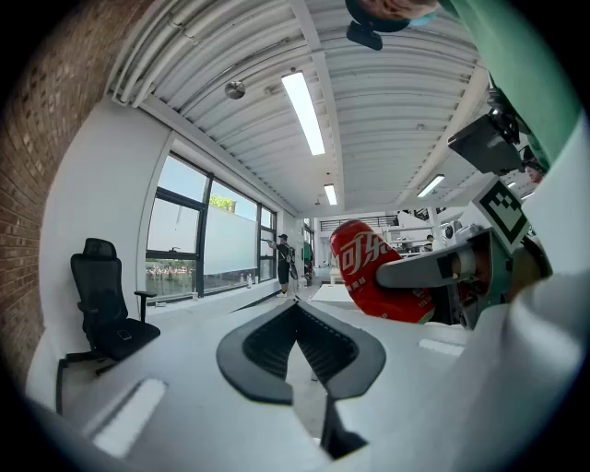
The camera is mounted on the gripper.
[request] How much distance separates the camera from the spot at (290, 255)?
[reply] approximately 3.41 m
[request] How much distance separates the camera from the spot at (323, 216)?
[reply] approximately 4.83 m
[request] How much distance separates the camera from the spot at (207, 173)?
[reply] approximately 2.12 m
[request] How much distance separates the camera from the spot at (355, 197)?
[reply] approximately 3.91 m
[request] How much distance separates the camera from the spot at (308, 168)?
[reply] approximately 2.65 m
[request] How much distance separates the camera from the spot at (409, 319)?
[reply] approximately 0.10 m
